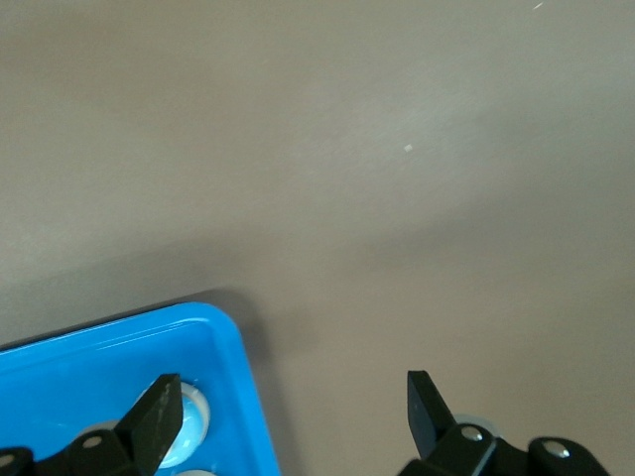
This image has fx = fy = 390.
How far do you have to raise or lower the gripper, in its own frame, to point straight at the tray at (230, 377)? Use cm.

You'd move 6.4 cm down.

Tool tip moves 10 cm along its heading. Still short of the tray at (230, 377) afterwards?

yes

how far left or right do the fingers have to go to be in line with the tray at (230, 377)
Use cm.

Roughly 5.8 cm to the left.

